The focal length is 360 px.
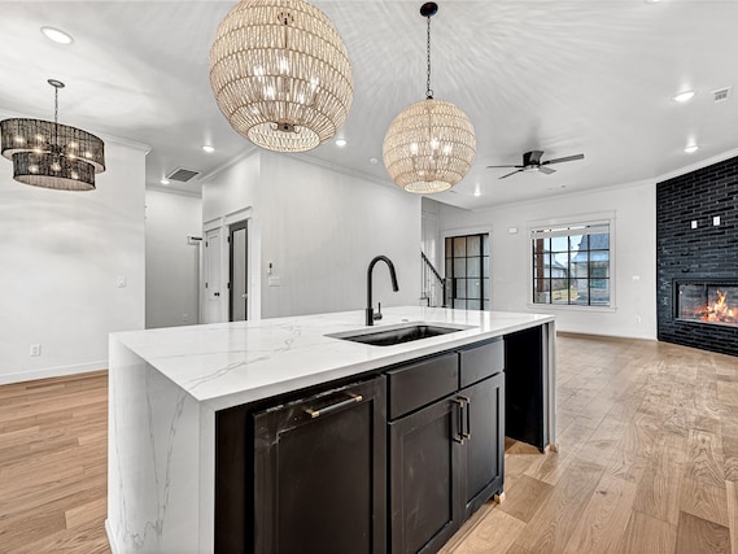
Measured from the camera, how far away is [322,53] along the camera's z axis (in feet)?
4.49

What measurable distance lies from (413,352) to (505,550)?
1029 millimetres

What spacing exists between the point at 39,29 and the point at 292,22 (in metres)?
2.50

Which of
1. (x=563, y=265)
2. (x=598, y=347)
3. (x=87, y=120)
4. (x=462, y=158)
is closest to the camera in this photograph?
(x=462, y=158)

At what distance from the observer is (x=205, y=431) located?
75 centimetres

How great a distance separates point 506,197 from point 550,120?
3843 mm

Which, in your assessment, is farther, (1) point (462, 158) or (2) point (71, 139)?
(2) point (71, 139)

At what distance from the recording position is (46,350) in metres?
3.87

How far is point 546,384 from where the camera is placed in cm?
233

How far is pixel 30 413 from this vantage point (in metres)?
2.93

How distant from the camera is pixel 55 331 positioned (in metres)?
3.92

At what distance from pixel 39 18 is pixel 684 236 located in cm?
833

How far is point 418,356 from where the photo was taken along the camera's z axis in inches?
51.4

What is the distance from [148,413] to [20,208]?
4226 mm

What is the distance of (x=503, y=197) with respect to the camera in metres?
7.75

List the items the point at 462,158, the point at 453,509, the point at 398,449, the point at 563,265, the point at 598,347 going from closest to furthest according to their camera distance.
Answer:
the point at 398,449, the point at 453,509, the point at 462,158, the point at 598,347, the point at 563,265

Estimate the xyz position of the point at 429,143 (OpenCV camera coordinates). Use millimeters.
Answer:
(345, -760, 2037)

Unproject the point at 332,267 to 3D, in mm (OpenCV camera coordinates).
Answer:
(-560, -138, 5435)

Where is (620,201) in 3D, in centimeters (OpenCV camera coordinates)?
(479, -143, 690)

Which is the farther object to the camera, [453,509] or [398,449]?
[453,509]

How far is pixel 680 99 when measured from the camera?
3573mm

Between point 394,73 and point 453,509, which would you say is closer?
point 453,509

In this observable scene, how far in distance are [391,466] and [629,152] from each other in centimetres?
585
